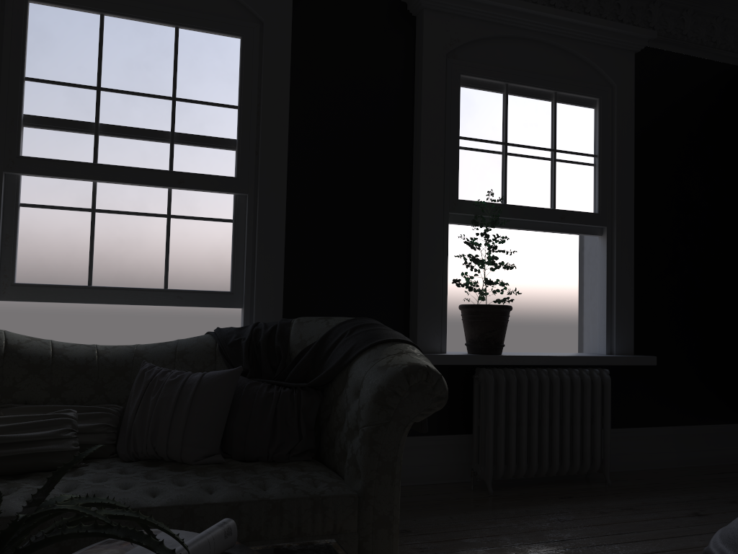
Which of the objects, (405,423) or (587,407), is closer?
(405,423)

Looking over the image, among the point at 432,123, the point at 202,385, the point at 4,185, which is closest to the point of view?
the point at 202,385

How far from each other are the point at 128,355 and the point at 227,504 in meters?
1.22

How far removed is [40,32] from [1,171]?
2.77 ft

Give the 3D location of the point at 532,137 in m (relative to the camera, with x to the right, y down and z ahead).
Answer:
(1.23, -1.14, 4.80)

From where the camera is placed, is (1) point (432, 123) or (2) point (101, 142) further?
(1) point (432, 123)

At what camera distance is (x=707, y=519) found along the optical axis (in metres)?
3.78

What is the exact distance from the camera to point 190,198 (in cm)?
399

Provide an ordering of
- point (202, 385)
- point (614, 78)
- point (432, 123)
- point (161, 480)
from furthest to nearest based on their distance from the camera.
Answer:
point (614, 78), point (432, 123), point (202, 385), point (161, 480)

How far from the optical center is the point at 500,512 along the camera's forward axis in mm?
3813

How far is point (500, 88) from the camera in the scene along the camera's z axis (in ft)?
15.5

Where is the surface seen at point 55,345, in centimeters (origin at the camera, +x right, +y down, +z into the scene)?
(-158, 28, 323)

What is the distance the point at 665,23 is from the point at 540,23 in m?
1.37

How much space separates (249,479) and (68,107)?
8.14 ft

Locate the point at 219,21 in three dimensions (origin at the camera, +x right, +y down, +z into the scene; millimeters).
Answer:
(-940, -1686, 4017)

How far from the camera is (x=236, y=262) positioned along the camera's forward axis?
13.3 feet

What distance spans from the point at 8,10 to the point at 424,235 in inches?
111

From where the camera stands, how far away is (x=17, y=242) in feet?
12.0

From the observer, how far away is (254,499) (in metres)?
2.45

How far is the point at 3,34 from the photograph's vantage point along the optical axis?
142 inches

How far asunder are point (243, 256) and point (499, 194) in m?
1.92

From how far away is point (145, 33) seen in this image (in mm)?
3886
